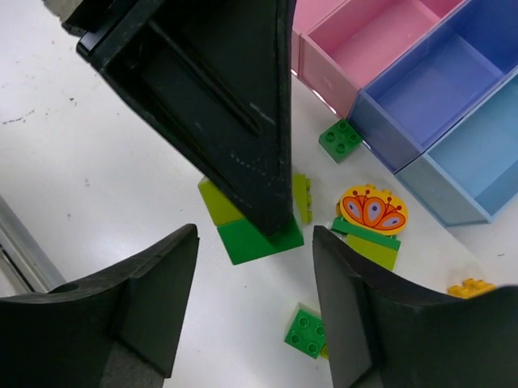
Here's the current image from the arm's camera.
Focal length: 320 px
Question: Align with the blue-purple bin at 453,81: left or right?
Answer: Right

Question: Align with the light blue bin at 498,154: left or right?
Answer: Right

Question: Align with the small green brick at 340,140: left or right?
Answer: Right

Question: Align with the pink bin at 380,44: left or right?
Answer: Right

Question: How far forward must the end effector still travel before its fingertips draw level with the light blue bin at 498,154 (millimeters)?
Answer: 158 millimeters

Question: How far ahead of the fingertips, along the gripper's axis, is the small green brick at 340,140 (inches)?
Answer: 6.6 inches

